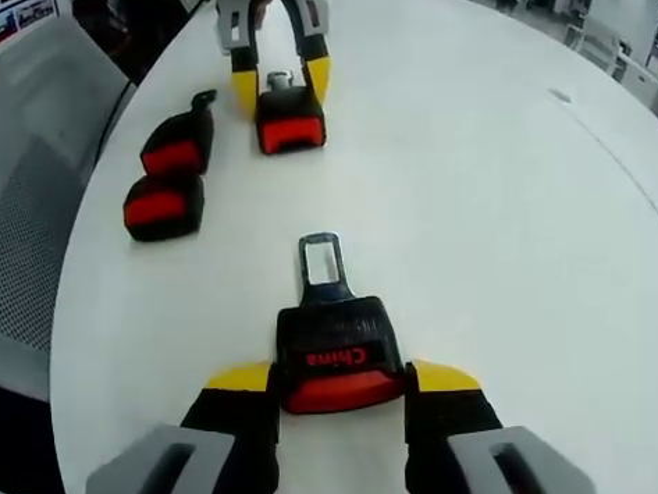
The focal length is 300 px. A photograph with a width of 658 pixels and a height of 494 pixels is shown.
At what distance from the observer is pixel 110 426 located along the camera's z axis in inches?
4.17

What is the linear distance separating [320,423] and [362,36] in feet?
1.586

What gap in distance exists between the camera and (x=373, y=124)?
244 millimetres

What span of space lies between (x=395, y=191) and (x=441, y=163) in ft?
0.183

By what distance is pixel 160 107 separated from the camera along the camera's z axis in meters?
0.293

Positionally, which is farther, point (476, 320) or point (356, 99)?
point (356, 99)

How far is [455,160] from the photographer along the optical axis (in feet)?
0.729

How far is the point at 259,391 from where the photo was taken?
0.278 ft

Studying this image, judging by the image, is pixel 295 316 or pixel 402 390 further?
pixel 295 316

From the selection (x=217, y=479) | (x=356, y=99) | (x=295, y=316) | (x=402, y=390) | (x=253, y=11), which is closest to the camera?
(x=217, y=479)

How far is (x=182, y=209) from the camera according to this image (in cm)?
16.1

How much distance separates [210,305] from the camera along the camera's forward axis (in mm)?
152

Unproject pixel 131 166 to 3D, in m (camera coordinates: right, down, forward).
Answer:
(-0.189, -0.077, 0.229)

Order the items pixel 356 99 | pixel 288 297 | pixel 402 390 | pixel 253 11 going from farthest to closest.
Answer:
pixel 356 99 → pixel 253 11 → pixel 288 297 → pixel 402 390

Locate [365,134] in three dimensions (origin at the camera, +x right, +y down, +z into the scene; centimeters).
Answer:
(3.1, -9.8, 24.1)

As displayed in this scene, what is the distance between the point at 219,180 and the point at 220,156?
31 millimetres

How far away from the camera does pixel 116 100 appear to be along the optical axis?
0.302 meters

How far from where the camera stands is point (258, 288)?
15.9cm

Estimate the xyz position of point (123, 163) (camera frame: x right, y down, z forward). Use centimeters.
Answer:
(-20.6, -8.2, 23.4)

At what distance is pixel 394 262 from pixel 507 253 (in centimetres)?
8.0

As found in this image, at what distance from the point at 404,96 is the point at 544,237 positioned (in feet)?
0.633

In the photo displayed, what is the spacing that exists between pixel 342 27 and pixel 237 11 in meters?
0.312

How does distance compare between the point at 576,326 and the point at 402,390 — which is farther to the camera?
the point at 576,326
